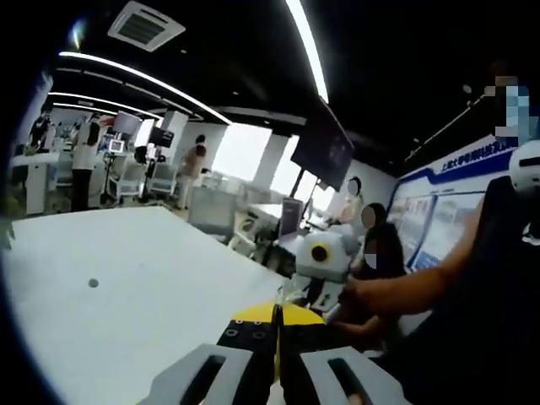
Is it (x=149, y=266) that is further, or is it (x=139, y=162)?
(x=139, y=162)

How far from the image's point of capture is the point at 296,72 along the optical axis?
2066 millimetres

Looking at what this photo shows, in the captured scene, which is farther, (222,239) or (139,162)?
(139,162)

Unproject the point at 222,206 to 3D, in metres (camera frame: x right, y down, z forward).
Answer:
(-0.500, -0.120, 1.526)

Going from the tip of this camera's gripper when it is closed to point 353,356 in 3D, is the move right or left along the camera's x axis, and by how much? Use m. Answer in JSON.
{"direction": "right", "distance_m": 0.031}

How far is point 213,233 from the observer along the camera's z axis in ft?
4.81

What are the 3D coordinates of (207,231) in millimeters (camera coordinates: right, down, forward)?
(-603, 100, 1438)

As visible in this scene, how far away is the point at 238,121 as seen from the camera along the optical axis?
4.77 m

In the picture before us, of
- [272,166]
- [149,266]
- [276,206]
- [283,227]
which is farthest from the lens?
[272,166]

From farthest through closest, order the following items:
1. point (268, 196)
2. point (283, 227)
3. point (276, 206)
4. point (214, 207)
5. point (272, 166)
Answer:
point (272, 166) → point (268, 196) → point (276, 206) → point (214, 207) → point (283, 227)

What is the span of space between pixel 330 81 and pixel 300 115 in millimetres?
1605

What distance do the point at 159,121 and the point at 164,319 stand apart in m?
7.05

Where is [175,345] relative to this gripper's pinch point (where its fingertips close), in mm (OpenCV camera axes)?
(-237, 239, 159)

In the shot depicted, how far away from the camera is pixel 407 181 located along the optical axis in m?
2.87

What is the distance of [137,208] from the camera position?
83.4cm

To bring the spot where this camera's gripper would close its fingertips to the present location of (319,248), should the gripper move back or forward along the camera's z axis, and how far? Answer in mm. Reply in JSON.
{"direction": "forward", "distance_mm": 130}

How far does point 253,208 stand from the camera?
2329 millimetres

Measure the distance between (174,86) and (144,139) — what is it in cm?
318.5

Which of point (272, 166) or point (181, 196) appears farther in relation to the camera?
point (272, 166)

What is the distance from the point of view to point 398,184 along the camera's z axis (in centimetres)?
341.6

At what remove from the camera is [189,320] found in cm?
38.0

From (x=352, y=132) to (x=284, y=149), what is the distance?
1918 millimetres

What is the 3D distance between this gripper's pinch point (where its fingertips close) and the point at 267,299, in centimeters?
54.7

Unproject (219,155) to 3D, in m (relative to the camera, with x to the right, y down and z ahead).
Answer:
(-1.821, -1.975, 5.054)

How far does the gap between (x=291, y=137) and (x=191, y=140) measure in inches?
140.57

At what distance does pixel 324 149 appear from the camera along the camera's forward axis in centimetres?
84.1

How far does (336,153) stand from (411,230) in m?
2.05
